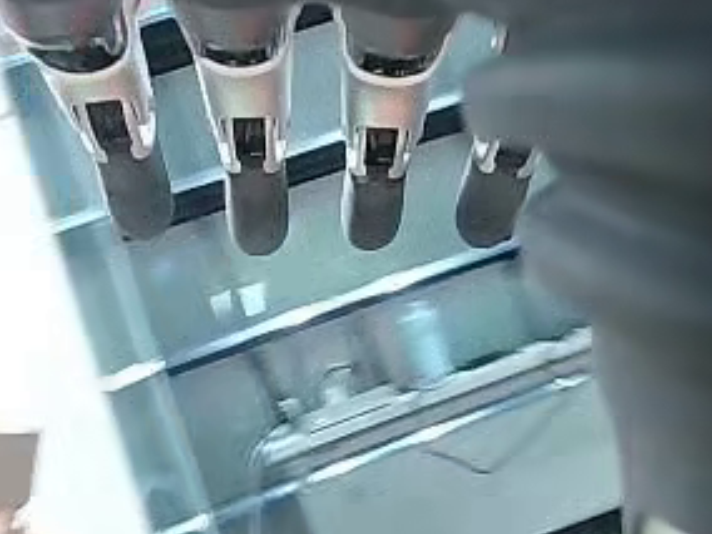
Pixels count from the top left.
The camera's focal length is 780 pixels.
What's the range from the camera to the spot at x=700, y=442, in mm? 64
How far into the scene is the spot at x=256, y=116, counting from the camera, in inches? 6.4
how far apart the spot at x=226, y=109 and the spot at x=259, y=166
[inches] 0.7
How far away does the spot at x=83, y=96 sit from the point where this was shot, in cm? 14.1
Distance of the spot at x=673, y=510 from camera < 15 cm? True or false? true
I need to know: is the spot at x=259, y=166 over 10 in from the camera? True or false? false
